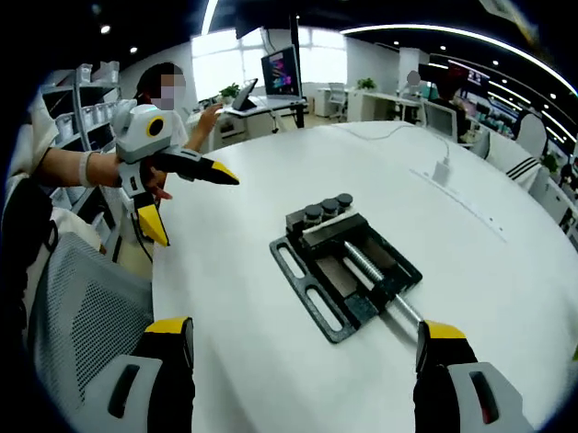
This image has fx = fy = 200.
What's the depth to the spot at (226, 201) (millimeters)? Roughly 354 mm.
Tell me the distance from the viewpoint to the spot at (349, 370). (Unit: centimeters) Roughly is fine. It's roughly 13 cm from the lens.
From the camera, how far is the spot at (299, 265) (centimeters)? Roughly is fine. I'd estimate 23 cm.
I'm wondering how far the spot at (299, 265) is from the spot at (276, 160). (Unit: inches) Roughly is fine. I get 13 in.
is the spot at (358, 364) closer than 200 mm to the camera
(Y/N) Y
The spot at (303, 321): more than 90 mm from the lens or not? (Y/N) Y
